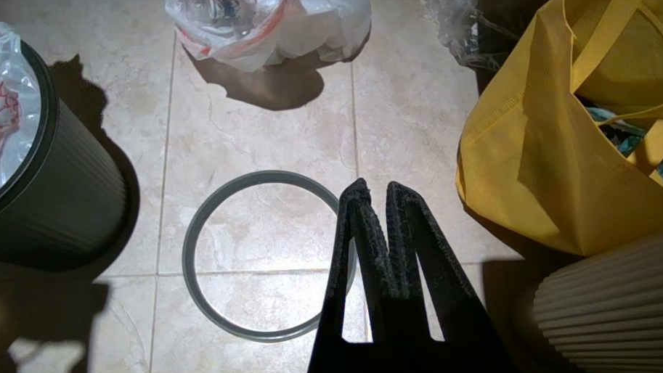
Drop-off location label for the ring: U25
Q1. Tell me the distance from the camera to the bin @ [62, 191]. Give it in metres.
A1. 0.575 m

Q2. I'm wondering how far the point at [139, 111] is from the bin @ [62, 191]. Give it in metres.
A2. 0.366 m

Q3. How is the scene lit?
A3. A bright light falls on the middle of the floor, leaving strong dark shadows around the objects.

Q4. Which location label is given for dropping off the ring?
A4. The ring's drop-off location label is U25.

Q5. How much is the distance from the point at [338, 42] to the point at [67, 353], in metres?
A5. 0.661 m

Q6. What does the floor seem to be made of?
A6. The floor seems to be made of light-coloured tiles.

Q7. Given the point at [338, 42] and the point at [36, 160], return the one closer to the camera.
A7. the point at [36, 160]

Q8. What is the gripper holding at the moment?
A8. Nothing, it looks empty.

